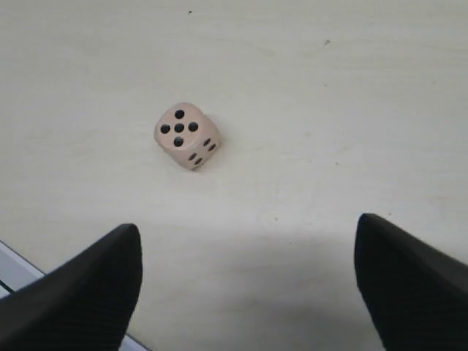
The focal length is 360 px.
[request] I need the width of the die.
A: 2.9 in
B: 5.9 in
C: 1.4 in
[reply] C
